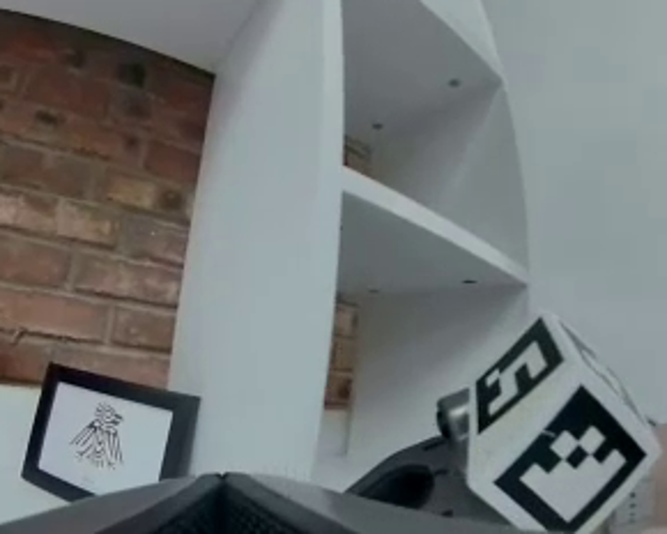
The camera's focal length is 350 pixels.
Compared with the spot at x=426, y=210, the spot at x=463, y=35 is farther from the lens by 11.8 centimeters.
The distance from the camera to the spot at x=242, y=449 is 17.9 centimeters.
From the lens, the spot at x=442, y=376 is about 39.5 centimeters away.
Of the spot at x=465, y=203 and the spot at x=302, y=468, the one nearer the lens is the spot at x=302, y=468.
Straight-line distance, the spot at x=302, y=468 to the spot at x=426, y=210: 17.8 centimeters.
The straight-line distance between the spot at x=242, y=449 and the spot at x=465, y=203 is 37.3 centimeters.
